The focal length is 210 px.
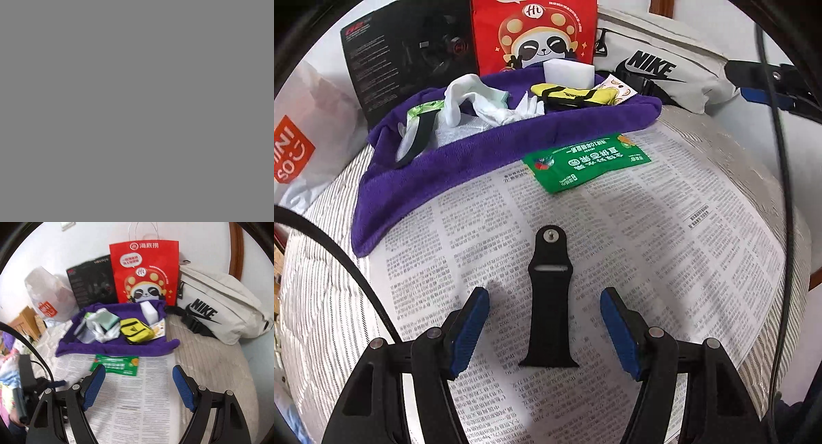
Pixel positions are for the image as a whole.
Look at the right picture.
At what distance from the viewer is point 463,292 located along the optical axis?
0.123m

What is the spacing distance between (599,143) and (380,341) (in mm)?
232

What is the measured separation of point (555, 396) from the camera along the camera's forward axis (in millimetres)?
90

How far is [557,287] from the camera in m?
0.124

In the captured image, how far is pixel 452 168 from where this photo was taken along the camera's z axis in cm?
15.7

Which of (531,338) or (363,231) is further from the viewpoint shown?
(363,231)

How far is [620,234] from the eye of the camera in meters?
0.146

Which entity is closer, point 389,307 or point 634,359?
point 634,359

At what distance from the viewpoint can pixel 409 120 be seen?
20.0cm

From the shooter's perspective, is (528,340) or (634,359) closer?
(634,359)

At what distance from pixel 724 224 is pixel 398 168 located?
0.973ft

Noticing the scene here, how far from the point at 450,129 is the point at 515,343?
0.223 metres

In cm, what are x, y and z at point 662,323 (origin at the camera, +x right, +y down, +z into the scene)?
(7.4, 5.5, 10.9)

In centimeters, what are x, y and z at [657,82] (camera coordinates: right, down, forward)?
(22.3, -30.6, 28.6)

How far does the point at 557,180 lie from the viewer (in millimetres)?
170

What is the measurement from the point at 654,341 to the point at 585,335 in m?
0.050

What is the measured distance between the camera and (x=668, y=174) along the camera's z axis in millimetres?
184
